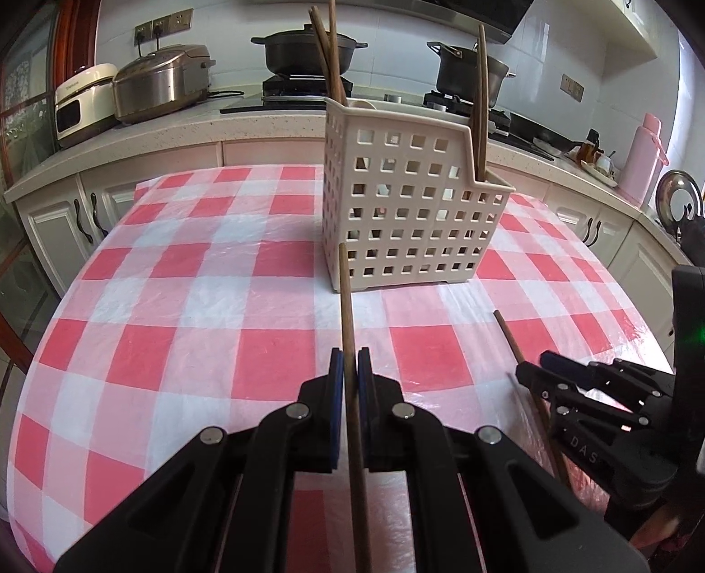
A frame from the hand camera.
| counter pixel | [171, 132] |
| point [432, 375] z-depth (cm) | 18.7 |
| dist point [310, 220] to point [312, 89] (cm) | 45.0 |
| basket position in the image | [411, 218] |
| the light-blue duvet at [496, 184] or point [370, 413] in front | Not in this picture. |
